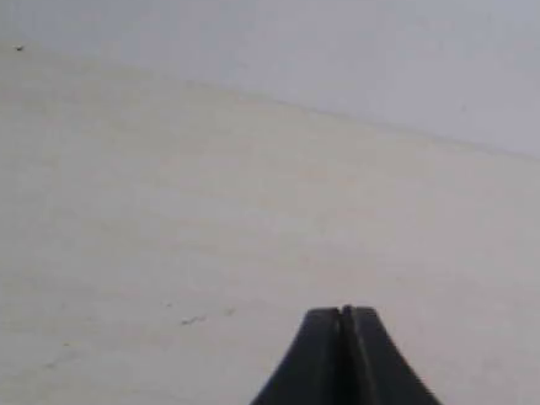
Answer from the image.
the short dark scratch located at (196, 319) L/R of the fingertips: left
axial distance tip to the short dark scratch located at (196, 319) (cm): 22.1
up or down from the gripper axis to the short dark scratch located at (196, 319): down
